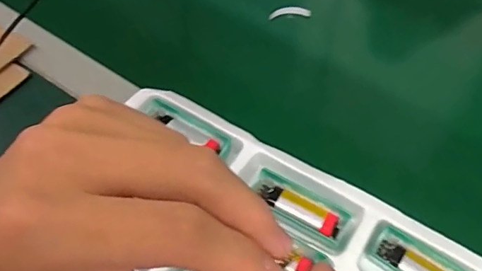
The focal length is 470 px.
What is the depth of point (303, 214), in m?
0.36
